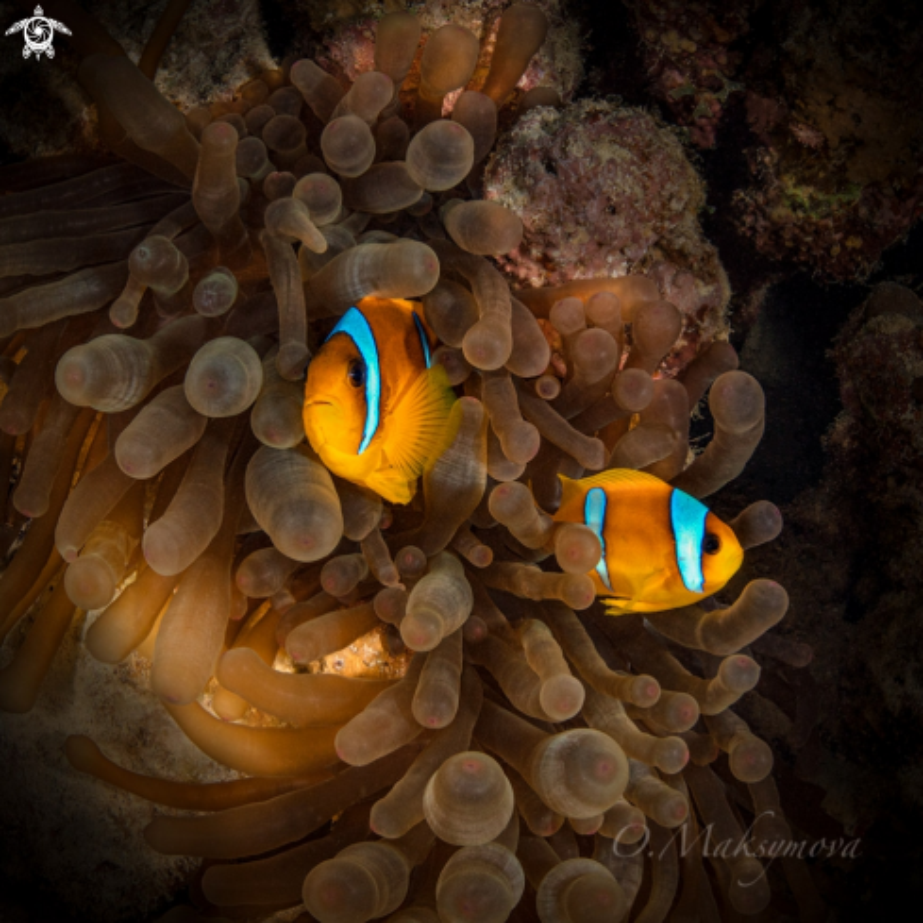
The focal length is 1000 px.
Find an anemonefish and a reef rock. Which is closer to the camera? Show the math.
Anemonefish: pixel (378, 399), depth: about 25.9 cm
Reef rock: pixel (610, 208), depth: about 31.8 cm
Comparison: 25.9 < 31.8
Closer to the camera: anemonefish
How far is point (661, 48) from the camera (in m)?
0.349
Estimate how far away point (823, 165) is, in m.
0.345
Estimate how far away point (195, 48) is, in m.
0.346
